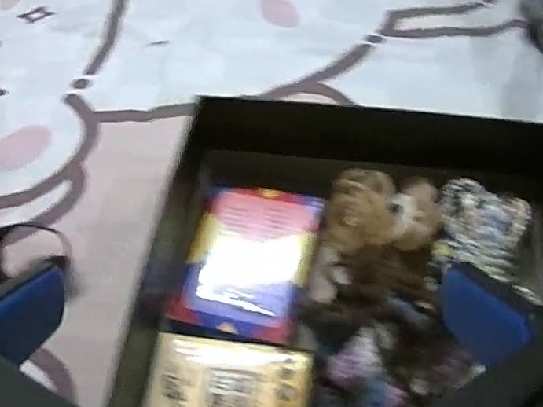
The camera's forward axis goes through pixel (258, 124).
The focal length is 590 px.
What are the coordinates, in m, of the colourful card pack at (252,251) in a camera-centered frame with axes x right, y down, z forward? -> (-0.003, 0.066, 0.299)
